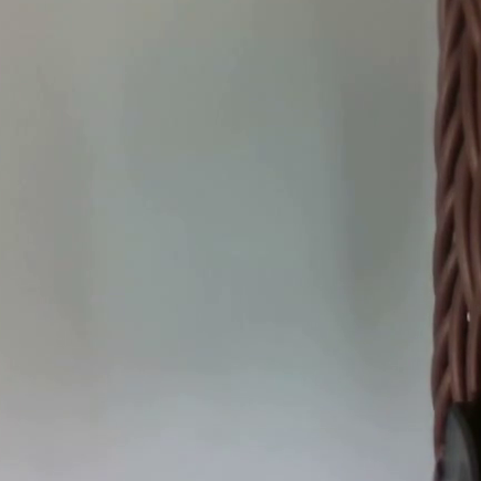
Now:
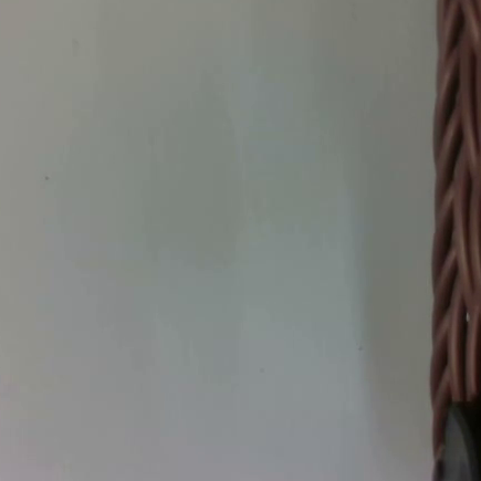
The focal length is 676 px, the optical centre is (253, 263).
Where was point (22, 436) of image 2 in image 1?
out of view
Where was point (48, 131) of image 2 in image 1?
out of view
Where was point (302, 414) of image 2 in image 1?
out of view
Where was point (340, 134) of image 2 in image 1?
out of view
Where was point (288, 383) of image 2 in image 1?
out of view
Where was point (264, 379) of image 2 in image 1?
out of view
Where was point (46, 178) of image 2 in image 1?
out of view
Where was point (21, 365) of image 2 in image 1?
out of view
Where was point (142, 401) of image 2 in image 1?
out of view
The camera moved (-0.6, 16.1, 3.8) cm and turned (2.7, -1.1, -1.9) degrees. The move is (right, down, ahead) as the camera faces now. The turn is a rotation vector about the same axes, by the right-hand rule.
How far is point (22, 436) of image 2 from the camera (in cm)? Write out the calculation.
Same point in image 1: out of view, so can't triangulate
Depth by eye ≈ 21.8 cm
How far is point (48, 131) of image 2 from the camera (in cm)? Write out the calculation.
Same point in image 1: out of view, so can't triangulate
Depth by eye ≈ 21.2 cm
